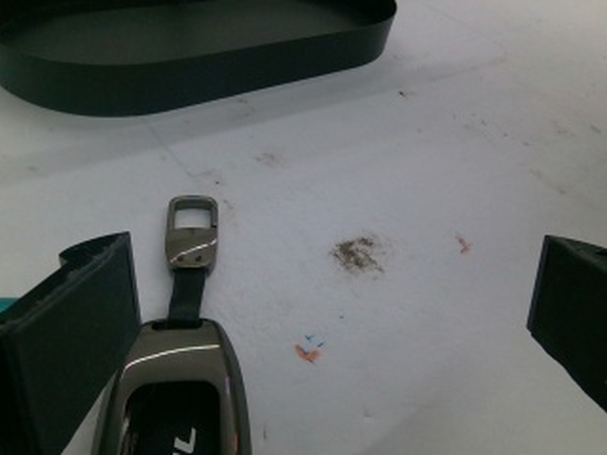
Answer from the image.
Depth reading at the metal clasp at 192,232? (Unit: inches) Number only. -> 6.7
Am I right that the key fob at 177,393 is closer to the camera than the spot at pixel 429,40, or not? Yes or no? -> Yes.
What's the camera depth reading for the spot at pixel 14,124? (Unit: inches) Number only. -> 8.2
Would you say the spot at pixel 562,154 or the spot at pixel 336,304 is farther from the camera? -> spot at pixel 562,154
From this vantage point, how far off is the spot at pixel 109,146? (Unit: inches) Number only. -> 8.2
Please give distance of the key fob at 177,393 from the metal clasp at 192,232. (Unit: inches) Number only. -> 2.7
I want to know how far the spot at pixel 439,338 is from the camera. (Unit: inches) Number only. -> 6.5
Looking at this photo, what's the depth of the spot at pixel 128,167? (Unit: inches) Number only. -> 7.9
